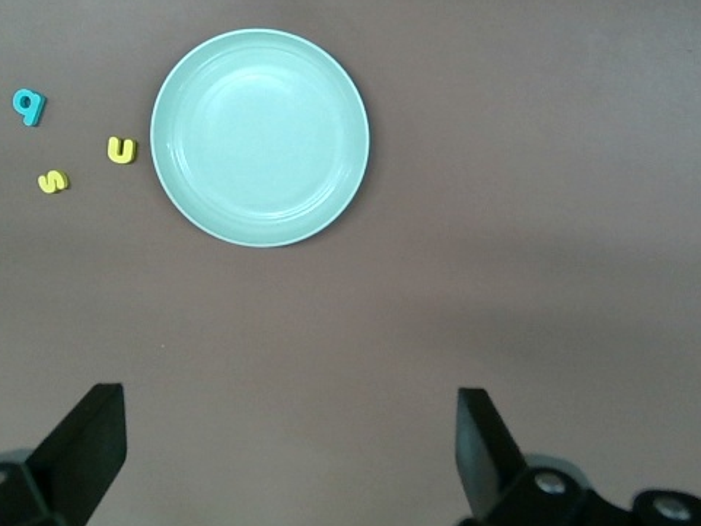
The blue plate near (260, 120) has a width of 198mm.
